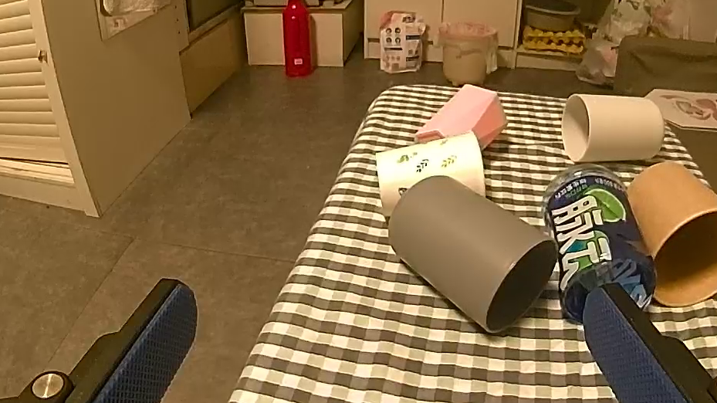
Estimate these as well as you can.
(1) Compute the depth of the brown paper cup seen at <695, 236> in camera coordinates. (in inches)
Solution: 13.0
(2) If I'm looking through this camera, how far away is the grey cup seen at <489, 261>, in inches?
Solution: 10.3
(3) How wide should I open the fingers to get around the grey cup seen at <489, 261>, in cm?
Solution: 6.5
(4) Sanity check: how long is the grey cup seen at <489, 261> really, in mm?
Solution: 112
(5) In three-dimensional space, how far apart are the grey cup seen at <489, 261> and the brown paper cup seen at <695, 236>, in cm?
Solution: 20.7
